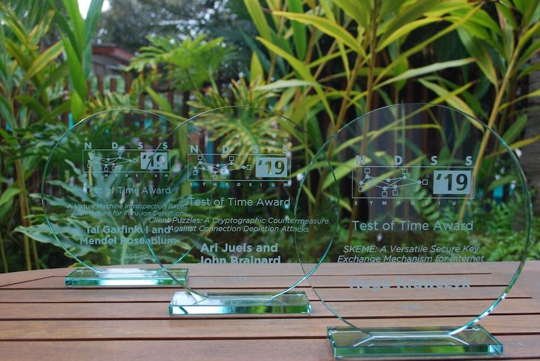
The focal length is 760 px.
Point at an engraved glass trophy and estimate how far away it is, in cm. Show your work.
Pixel: (422, 233)
Edges: (406, 355), (438, 106)
Size in the image = √((438 − 406)² + (355 − 106)²) = 251 px
Physical size ≈ 19.7 cm
Distance = focal length × physical size ÷ size in the image = 760 × 19.7 ÷ 251 = 59.6 cm
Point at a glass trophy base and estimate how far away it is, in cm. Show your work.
Pixel: (239, 303)
Edges: (169, 306), (309, 303)
Size in the image = √((309 − 169)² + (306 − 303)²) = 140 px
Physical size ≈ 12.0 cm
Distance = focal length × physical size ÷ size in the image = 760 × 12.0 ÷ 140 = 65.1 cm
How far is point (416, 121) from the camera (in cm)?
60.2
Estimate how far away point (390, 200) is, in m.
0.591
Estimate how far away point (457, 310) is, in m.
0.596
